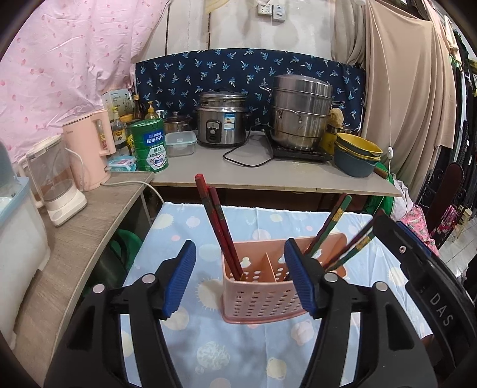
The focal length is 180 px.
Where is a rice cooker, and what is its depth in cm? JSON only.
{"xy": [222, 119], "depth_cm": 75.7}
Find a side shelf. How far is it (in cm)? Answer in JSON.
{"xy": [89, 226], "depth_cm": 33.9}
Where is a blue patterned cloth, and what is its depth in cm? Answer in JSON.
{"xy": [185, 337], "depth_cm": 21.7}
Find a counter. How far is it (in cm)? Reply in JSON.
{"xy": [268, 173], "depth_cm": 66.0}
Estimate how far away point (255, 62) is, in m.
0.830
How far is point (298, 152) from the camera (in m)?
0.750
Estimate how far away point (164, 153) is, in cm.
62.8
